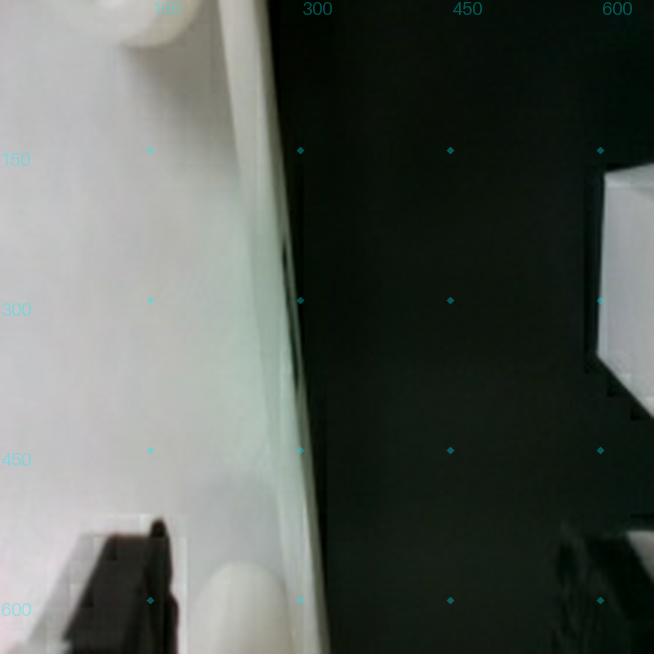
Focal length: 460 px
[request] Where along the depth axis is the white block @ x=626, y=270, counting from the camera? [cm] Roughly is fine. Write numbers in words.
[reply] twelve centimetres
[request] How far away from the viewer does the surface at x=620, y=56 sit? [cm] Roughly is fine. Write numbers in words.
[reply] twelve centimetres
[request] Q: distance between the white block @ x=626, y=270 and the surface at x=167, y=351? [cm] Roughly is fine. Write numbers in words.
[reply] twelve centimetres
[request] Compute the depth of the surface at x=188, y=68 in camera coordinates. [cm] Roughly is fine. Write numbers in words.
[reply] eleven centimetres
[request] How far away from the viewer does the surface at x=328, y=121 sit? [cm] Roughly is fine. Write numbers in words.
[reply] twelve centimetres
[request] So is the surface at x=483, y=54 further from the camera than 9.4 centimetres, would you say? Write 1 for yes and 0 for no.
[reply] 1
